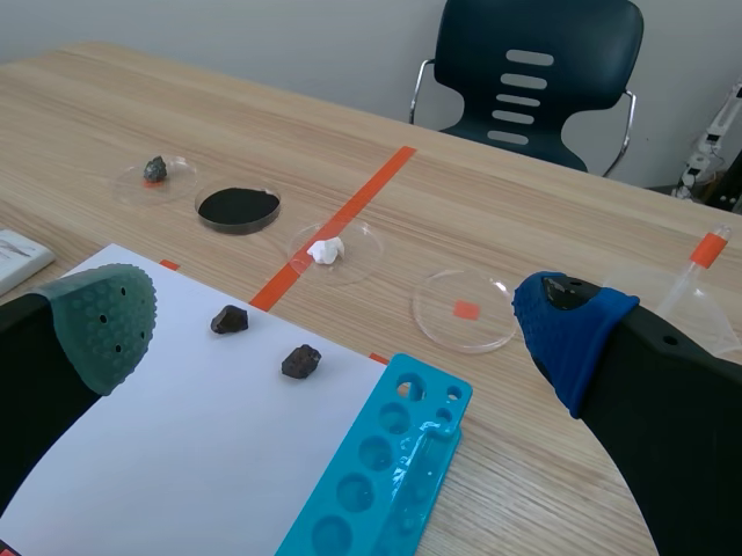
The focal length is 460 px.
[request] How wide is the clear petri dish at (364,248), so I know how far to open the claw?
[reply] 0.09 metres
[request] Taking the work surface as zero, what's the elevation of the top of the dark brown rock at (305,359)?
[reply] 0.02 metres
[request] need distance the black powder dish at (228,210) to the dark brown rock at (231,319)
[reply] 0.16 metres
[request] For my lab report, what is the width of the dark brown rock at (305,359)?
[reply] 0.03 metres
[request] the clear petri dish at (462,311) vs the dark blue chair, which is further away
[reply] The dark blue chair
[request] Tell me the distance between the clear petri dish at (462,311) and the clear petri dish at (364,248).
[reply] 0.12 metres
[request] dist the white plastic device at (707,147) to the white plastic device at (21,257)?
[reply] 1.93 metres
